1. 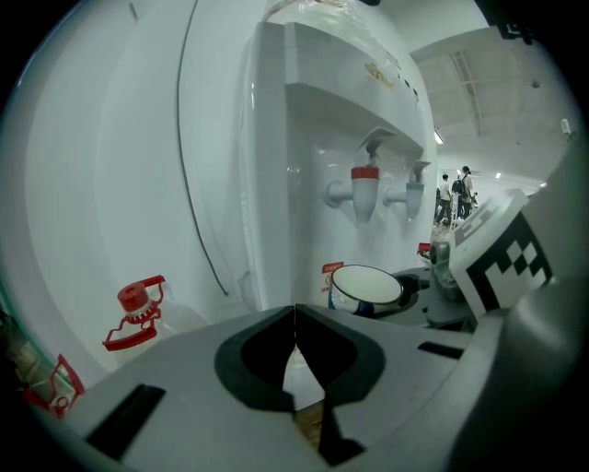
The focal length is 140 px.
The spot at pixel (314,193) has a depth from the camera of 13.7 cm.
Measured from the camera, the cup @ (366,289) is 14.4 cm away.
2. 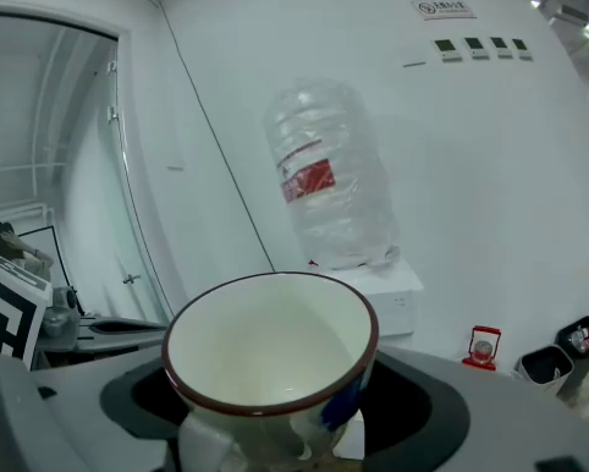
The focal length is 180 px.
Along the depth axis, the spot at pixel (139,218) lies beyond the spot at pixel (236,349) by 46.1 cm.
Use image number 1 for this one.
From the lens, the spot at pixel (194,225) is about 29.2 cm away.
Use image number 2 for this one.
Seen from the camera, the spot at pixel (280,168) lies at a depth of 44.4 cm.
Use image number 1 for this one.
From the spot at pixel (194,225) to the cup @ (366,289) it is 36.5 cm.
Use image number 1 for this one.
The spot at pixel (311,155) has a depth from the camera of 12.6 cm.
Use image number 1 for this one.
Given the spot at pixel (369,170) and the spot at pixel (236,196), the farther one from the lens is the spot at pixel (236,196).
